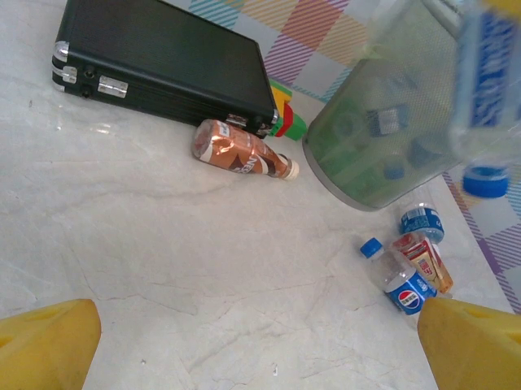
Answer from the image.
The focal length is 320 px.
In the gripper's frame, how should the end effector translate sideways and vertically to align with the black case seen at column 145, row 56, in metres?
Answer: left 0.140, then up 0.055
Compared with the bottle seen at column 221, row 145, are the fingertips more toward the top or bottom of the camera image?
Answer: Bottom
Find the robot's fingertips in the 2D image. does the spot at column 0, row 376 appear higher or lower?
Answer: Lower
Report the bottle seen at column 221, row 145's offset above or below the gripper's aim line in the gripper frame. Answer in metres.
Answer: down 0.047
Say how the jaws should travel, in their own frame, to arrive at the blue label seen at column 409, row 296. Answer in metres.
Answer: right 0.214, then down 0.248, then forward 0.267
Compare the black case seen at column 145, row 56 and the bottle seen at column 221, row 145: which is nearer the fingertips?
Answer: bottle
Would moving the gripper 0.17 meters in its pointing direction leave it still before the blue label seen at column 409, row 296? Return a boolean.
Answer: True
